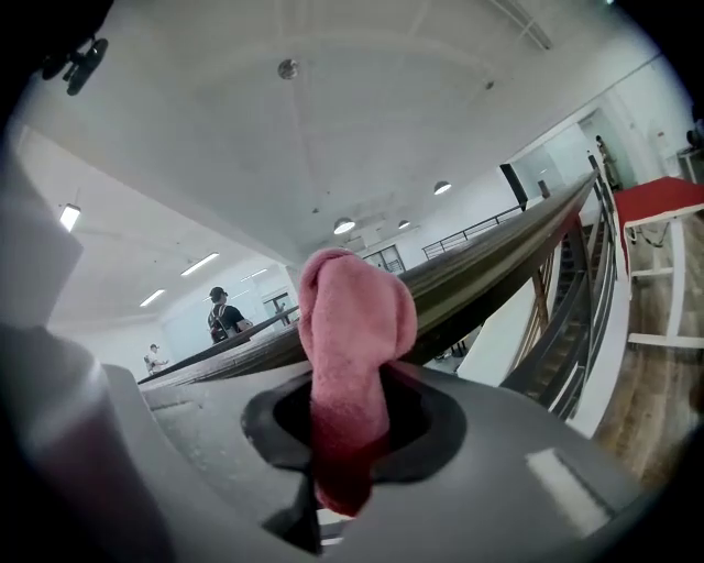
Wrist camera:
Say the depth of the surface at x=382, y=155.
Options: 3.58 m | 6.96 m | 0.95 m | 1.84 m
3.58 m

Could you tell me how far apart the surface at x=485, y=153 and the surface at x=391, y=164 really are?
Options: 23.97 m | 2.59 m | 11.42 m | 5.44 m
2.59 m

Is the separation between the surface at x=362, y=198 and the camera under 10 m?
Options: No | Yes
Yes

